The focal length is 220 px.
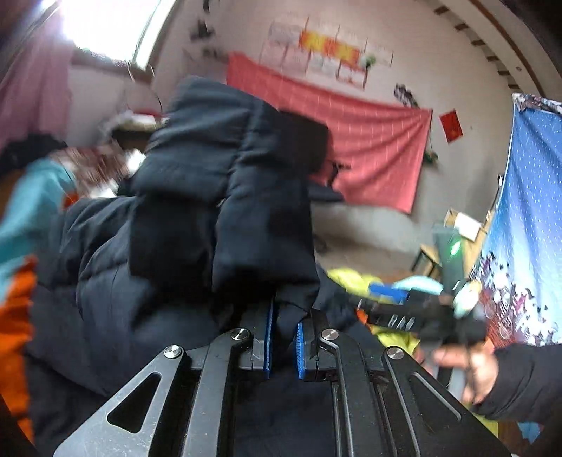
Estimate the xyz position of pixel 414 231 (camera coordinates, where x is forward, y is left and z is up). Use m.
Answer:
(2.060, -1.445, 0.062)

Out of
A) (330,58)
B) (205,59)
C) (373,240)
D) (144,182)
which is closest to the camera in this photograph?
(144,182)

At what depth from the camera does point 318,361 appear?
0.071 m

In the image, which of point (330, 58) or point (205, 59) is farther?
point (330, 58)

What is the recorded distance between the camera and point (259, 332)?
0.269 feet

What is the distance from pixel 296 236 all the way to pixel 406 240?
240.3cm

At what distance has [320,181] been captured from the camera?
1.670 meters

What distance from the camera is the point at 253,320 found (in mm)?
89

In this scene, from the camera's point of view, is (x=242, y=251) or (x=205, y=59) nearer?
(x=242, y=251)

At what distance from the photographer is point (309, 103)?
1.473 metres

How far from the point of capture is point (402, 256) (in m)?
2.059

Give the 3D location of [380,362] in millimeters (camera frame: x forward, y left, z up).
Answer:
(65, -36, -47)

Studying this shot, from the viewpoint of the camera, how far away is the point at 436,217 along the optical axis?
2.018 meters

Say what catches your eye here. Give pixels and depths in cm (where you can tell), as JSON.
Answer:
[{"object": "jacket", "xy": [217, 183], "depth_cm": 10.5}, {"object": "blue patterned sheet", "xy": [527, 218]}]

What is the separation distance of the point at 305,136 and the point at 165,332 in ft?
5.245

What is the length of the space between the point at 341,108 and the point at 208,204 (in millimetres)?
1822

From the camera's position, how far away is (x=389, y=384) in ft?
0.173

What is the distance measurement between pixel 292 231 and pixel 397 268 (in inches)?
78.70
